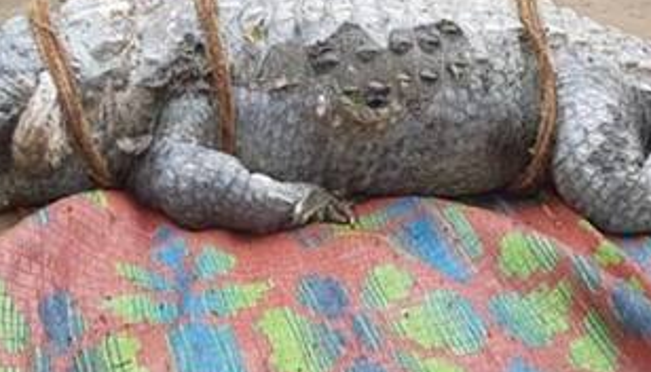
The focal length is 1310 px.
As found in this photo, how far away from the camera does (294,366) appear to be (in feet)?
7.61

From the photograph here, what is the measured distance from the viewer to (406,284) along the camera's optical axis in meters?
2.55

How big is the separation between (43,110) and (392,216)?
786 millimetres

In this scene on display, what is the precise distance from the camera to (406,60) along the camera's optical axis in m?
2.94

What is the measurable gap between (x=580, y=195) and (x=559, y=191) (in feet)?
0.23

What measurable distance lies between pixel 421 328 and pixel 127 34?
3.29 ft

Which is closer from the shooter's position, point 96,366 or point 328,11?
point 96,366

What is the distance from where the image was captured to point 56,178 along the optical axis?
2.92m

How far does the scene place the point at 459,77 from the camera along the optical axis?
296cm

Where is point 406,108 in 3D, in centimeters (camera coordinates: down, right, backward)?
(-17, 18, -293)

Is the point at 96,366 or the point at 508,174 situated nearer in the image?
the point at 96,366

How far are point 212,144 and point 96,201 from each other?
30 cm

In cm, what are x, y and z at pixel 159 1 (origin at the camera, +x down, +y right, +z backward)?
(-43, -38, -306)

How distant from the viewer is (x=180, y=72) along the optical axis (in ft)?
9.56

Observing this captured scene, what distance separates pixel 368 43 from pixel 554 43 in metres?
0.46

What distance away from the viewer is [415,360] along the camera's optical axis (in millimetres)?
2332

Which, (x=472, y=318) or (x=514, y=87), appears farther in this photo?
(x=514, y=87)

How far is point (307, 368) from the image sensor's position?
2.32 meters

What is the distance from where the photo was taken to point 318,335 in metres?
2.42

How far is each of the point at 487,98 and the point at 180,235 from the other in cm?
76

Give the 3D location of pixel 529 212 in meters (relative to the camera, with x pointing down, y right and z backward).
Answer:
(0.06, 0.47, -2.98)
